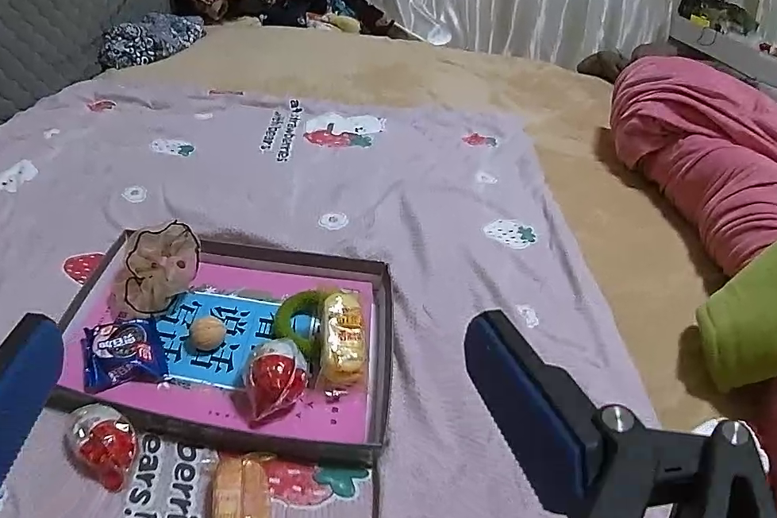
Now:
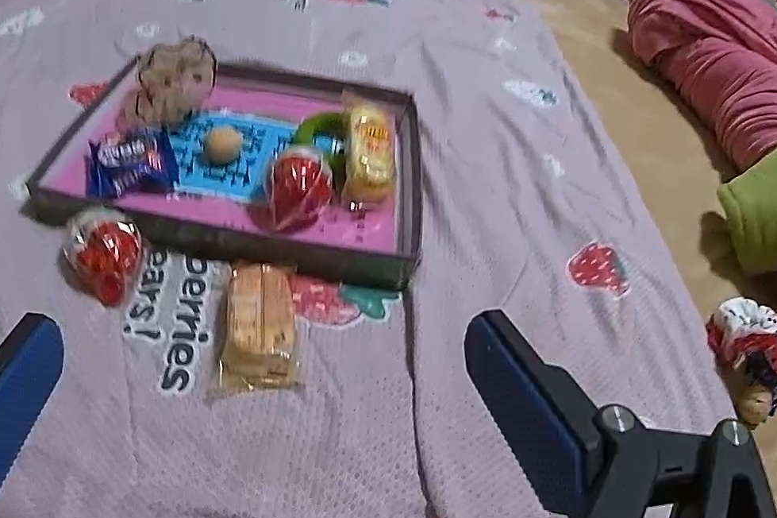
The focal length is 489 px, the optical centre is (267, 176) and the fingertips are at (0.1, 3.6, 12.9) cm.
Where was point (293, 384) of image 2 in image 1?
out of view
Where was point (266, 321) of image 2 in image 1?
[245, 512]
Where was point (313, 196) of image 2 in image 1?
[289, 393]
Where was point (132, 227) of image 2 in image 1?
[127, 426]
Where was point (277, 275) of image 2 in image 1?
[256, 468]
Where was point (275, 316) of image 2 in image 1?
[253, 508]
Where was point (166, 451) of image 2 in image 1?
out of view
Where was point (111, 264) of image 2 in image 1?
[110, 459]
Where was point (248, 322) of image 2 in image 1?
[229, 514]
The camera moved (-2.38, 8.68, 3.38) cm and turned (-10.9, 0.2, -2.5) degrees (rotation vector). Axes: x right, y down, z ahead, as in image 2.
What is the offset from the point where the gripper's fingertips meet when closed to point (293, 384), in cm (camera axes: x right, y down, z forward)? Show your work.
Same point in image 1: out of view, so can't triangulate
Depth by eye: about 26.3 cm
Right of the camera: about 1.5 cm
Down from the camera: about 12.0 cm
From the fingertips = (right, down, depth) - fingertips = (1.5, 12.0, 26.3) - (0.1, 3.6, 12.9) = (1.4, 8.4, 13.4) cm
Would closing now pinch that exact spot? no
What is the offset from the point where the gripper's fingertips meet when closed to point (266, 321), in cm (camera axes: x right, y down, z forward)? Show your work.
Same point in image 1: (245, 512)
Lens distortion: too large to triangulate
Depth by eye: about 27.5 cm
Right of the camera: about 0.0 cm
Down from the camera: about 8.4 cm
From the fingertips = (right, down, depth) - fingertips = (0.0, 8.4, 27.5) - (0.1, 3.6, 12.9) = (-0.1, 4.8, 14.6) cm
Would closing now pinch that exact spot? no
